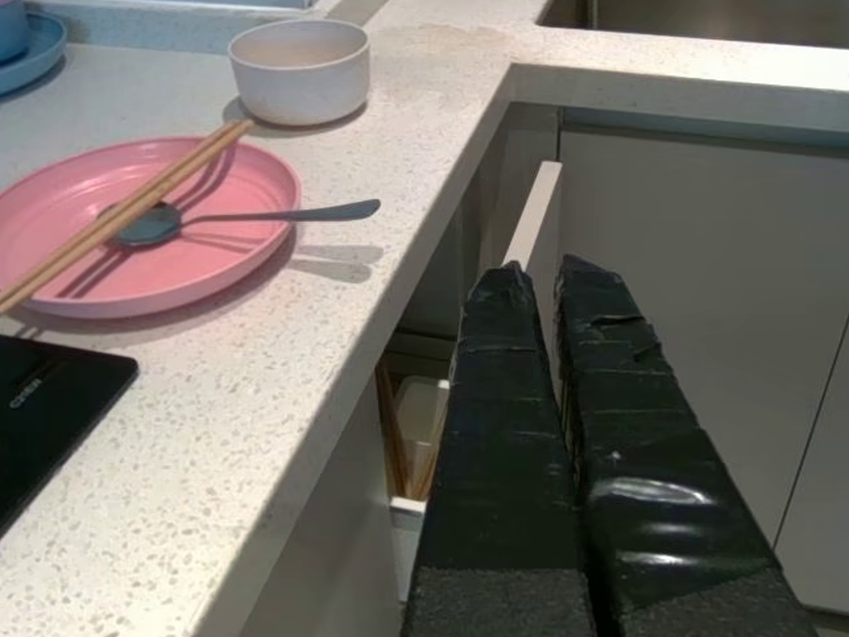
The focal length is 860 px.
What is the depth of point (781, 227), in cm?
85.0
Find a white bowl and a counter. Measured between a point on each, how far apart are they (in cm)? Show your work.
White bowl: at (299, 71), depth ≈ 63.6 cm
Counter: at (177, 500), depth ≈ 37.8 cm
Gap in the image plane ≈ 26.9 cm
Depth gap = 63.6 − 37.8 = 25.8 cm
Straight-line distance = √(gap in the image plane² + depth gap²) = √(26.9² + 25.8²) = 37.3 cm
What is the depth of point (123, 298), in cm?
45.3
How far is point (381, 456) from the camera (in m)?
0.650
